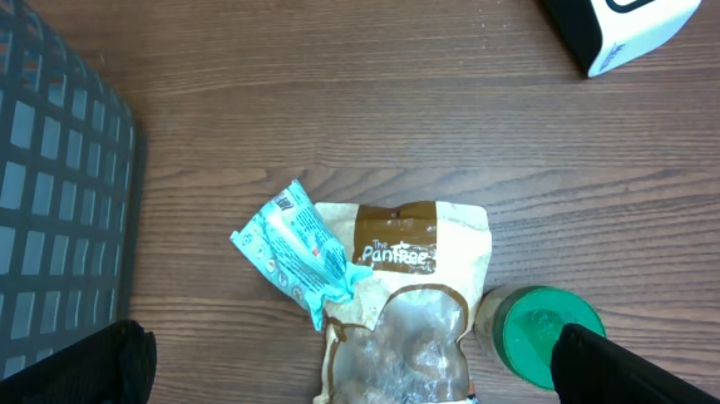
If the image were flipped horizontally, which would be further left, the teal packet seen at (286, 242) or the snack pouch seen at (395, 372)?
=> the snack pouch
Measuring the teal packet seen at (286, 242)'s sideways offset from the gripper along the camera's left-to-right axis, is it negative or positive?
=> negative
